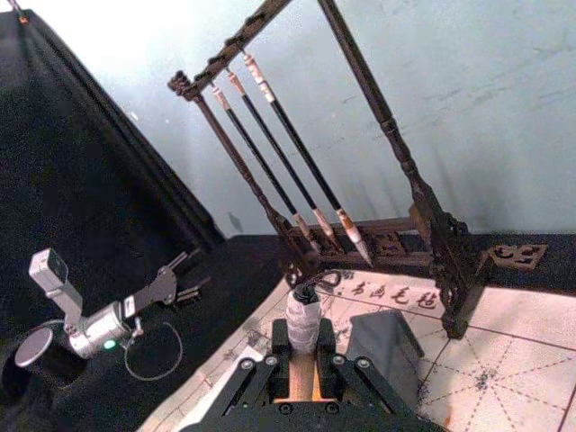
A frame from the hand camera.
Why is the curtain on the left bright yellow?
The curtain on the left isn't yellow; it's black.

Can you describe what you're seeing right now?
I see my gripper in front of a carved rack with three calligraphy brushes hanging from it, on a pale mat with grid lines and Chinese characters, with another robot arm off to the left and a light blue-grey wall behind.

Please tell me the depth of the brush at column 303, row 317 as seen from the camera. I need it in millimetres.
approximately 133 mm

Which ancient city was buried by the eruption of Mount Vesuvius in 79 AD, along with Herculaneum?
Pompeii was buried by that eruption.

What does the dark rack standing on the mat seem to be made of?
It seems to be made of dark carved wood.

